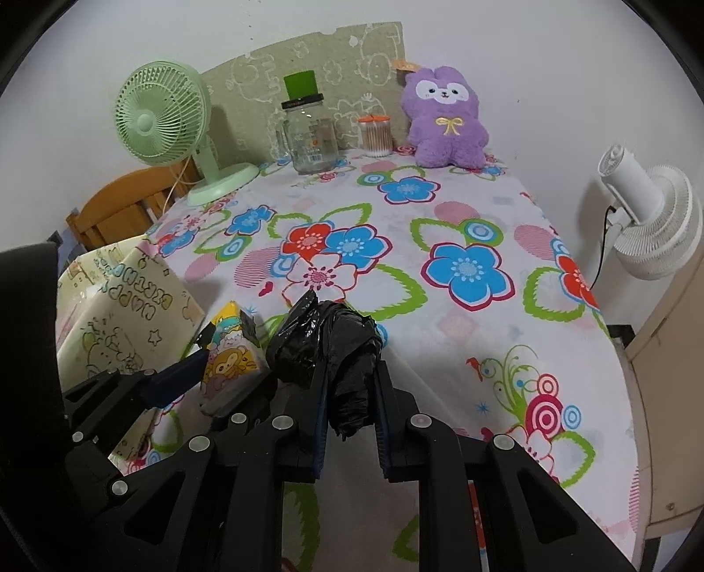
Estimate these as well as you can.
**Estimate how far from the lens the crumpled black plastic bag at (325, 339) is. (in centimeters)**
Somewhere near 12.5cm.

**nearer the camera? the point at (208, 225) or the point at (430, 262)**
It looks like the point at (430, 262) is nearer.

**So how far away from us is the point at (526, 113) in this picture? (in centimeters)**
Its depth is about 36.7cm.

**Which would the camera see as farther away: the point at (415, 379) or the point at (260, 451)?**
The point at (415, 379) lies farther out.

**Which is more close to camera, the point at (207, 104) or the point at (578, 262)?**
That's the point at (207, 104).

**What's the 3D distance the crumpled black plastic bag at (325, 339) to the point at (415, 379)? (in centimeters)**
Just about 6.8cm.

